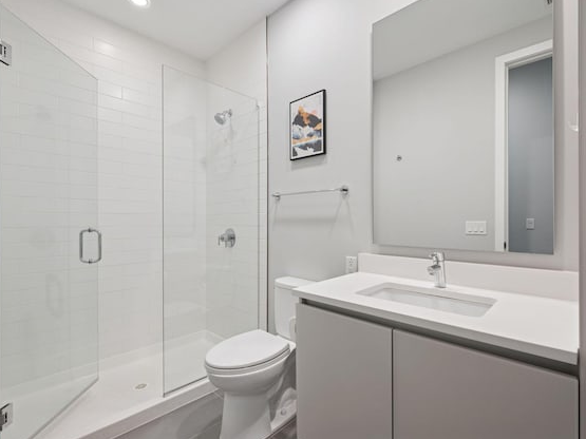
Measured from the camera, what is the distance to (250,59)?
2425 mm

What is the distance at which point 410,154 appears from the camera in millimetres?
1505

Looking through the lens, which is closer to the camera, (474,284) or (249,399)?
(474,284)

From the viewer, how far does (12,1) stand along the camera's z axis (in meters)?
1.90

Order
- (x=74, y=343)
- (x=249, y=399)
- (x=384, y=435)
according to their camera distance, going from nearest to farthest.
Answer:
(x=384, y=435) → (x=249, y=399) → (x=74, y=343)

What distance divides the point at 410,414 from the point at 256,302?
5.07 ft

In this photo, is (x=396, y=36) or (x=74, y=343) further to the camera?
(x=74, y=343)

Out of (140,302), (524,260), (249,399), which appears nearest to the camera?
(524,260)

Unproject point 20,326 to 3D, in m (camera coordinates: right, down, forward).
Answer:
(-1.41, 0.55, 1.58)

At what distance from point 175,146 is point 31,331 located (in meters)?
1.37

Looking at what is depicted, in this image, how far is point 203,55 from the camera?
279 centimetres

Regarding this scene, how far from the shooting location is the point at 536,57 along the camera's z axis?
45.1 inches

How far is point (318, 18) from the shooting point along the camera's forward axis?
75.0 inches

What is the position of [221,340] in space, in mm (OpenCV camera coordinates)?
(-537, 908, 2256)

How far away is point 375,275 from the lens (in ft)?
5.06

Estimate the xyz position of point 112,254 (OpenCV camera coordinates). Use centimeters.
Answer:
(-140, 28, 235)

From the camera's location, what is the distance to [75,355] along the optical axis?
6.45ft

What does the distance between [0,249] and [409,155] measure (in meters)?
1.94

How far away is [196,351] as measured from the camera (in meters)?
2.09

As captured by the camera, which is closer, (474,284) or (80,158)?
(474,284)

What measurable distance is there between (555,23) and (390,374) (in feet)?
4.68

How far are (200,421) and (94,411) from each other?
0.64 m

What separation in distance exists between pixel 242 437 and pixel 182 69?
2856 millimetres
